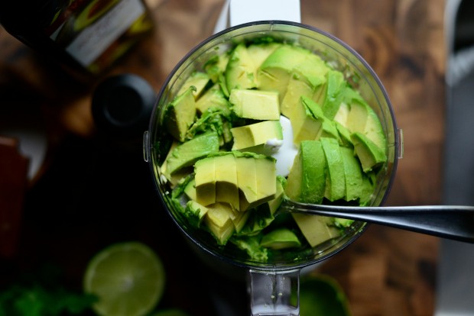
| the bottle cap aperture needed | 3 centimetres. |
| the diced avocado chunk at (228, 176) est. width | 3 centimetres. |
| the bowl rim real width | 12 centimetres. |
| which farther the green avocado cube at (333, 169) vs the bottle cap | The bottle cap. |
